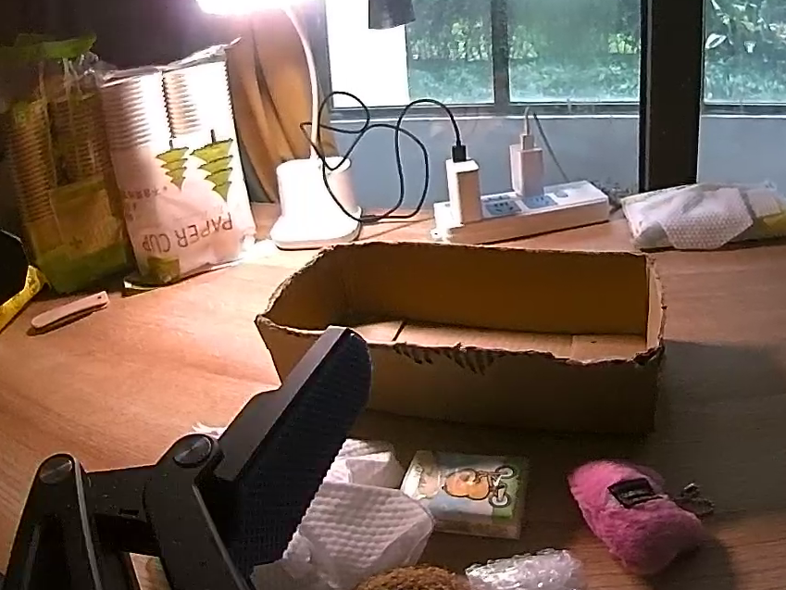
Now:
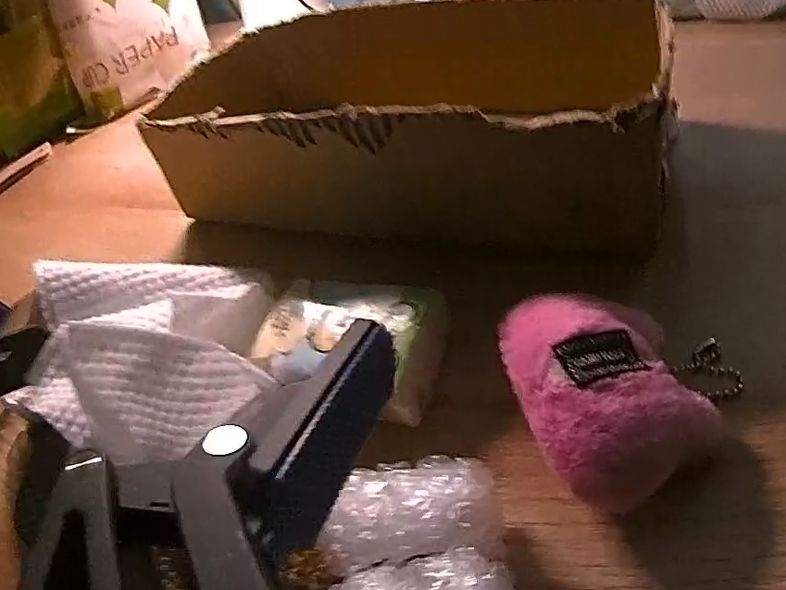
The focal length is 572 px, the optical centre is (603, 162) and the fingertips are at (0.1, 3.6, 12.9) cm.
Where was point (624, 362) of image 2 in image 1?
[648, 495]
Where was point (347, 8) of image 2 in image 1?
[412, 243]
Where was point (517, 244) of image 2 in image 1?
[566, 429]
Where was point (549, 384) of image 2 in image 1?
[608, 507]
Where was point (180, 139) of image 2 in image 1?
[306, 343]
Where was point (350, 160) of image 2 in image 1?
[455, 375]
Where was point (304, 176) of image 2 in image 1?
[415, 381]
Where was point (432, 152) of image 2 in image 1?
[516, 375]
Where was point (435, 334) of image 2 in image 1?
[524, 484]
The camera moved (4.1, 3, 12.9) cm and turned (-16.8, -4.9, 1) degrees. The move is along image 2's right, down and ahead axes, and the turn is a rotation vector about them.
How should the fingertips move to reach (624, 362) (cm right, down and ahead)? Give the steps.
Match in image 1: (648, 495)
Lens distortion: too large to triangulate
Estimated depth ≈ 14.7 cm
Right of the camera ≈ 0.6 cm
Down from the camera ≈ 5.4 cm
From the fingertips = (right, down, depth) - fingertips = (0.6, 5.4, 14.7) - (0.1, 3.6, 12.9) = (0.5, 1.8, 1.8) cm
Between the fingers? no
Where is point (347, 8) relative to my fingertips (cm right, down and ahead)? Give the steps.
Match in image 1: (412, 243)
Lens distortion: too large to triangulate
Estimated depth ≈ 30.6 cm
Right of the camera ≈ -15.2 cm
Down from the camera ≈ -9.1 cm
From the fingertips = (right, down, depth) - fingertips = (-15.2, -9.1, 30.6) - (0.1, 3.6, 12.9) = (-15.3, -12.7, 17.7) cm
Between the fingers? no
